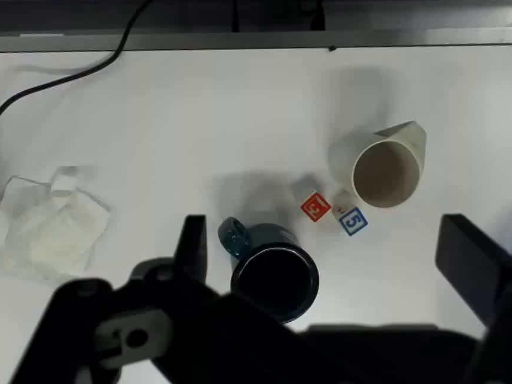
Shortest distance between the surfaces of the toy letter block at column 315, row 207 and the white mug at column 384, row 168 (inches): 1 inch
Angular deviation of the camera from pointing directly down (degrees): 15 degrees
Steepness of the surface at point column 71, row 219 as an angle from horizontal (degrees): 3 degrees
